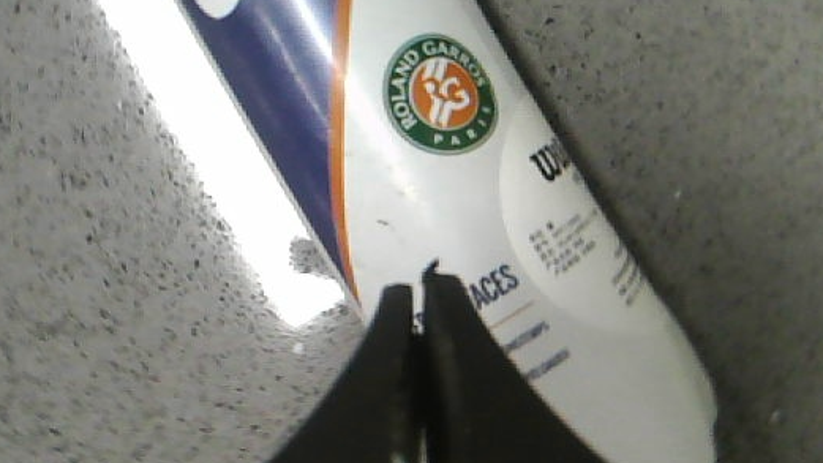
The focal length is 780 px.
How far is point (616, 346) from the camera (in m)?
0.186
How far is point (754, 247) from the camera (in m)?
0.257
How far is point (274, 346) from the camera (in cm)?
25.4
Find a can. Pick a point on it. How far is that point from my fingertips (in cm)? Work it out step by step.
Where the fingertips would meet: pixel (428, 339), depth ≈ 11.7 cm
Can: pixel (379, 95), depth ≈ 18.4 cm
Ahead = object depth - fingertip depth = 18.4 - 11.7 = 6.7 cm
Right of the fingertips ≈ -1.0 cm
Down from the fingertips ≈ -3.9 cm
Straight-line distance = √(ahead² + right² + down²) = √(6.7² + (-1.0)² + (-3.9)²) = 7.8 cm
